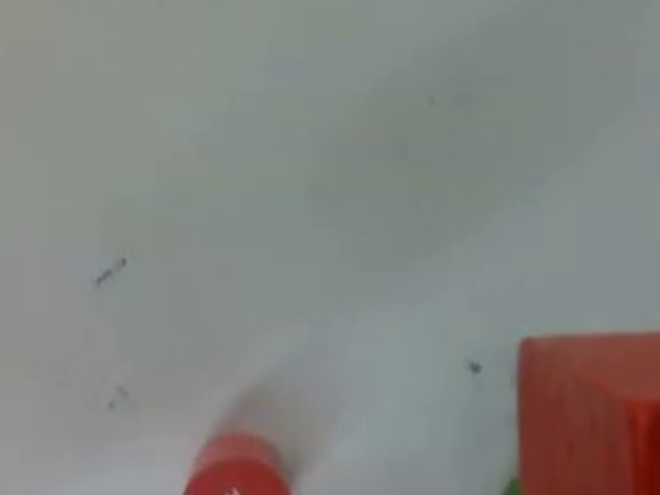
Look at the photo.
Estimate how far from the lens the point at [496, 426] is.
15.1 inches

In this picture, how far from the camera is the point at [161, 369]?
14.8 inches

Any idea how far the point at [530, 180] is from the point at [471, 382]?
2.5 inches

